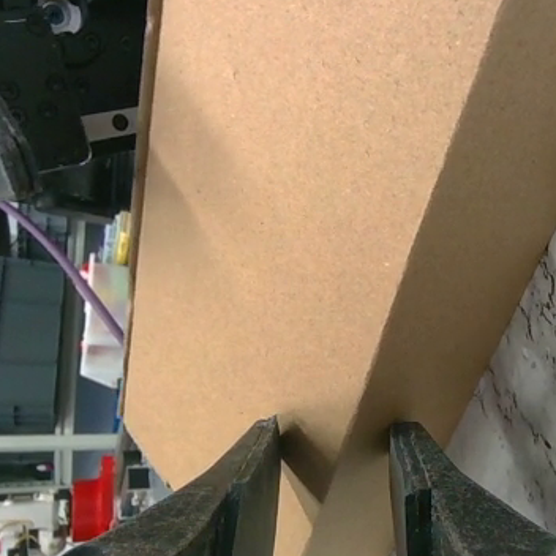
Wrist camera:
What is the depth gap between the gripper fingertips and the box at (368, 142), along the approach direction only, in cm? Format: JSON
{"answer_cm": 1.7}

